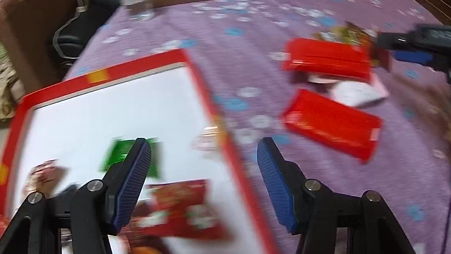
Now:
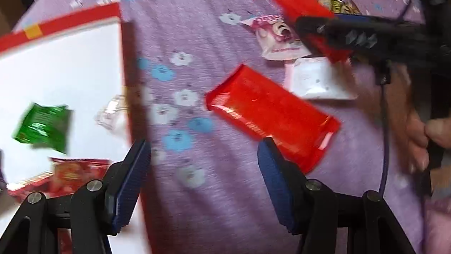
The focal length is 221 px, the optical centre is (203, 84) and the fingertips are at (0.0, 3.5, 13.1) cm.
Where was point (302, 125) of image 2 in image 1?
[357, 127]
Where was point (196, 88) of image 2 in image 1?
[268, 113]
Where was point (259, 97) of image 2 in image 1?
[321, 111]
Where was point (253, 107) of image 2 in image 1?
[318, 119]
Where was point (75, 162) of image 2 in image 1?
[174, 185]
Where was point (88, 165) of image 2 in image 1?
[188, 186]
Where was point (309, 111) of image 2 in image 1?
[359, 116]
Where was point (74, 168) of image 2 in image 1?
[173, 191]
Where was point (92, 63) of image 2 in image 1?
[169, 101]
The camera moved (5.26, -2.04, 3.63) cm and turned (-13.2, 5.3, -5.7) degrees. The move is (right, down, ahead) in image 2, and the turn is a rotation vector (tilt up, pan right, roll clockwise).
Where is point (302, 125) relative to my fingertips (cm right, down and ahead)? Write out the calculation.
In image 1: (357, 127)
Lens distortion: too large to triangulate
Depth ≈ 15.9 cm
Right of the camera ≈ 7.8 cm
Down from the camera ≈ 3.2 cm
From the fingertips = (right, down, depth) − fingertips = (7.8, 3.2, 15.9) − (0.0, 3.5, 13.1) = (7.8, -0.3, 2.8) cm
Between the fingers? no
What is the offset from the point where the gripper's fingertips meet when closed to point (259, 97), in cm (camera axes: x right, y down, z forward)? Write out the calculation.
In image 1: (321, 111)
Lens distortion: too large to triangulate
Depth ≈ 17.3 cm
Right of the camera = (x − centre x) × depth ÷ focal length = (259 − 203) × 17.3 ÷ 221 = 4.4 cm
Down from the camera = (y − centre y) × depth ÷ focal length = (97 − 84) × 17.3 ÷ 221 = 1.0 cm
From the fingertips = (right, down, depth) − fingertips = (4.4, 1.0, 17.3) − (0.0, 3.5, 13.1) = (4.4, -2.5, 4.2) cm
Between the fingers? no
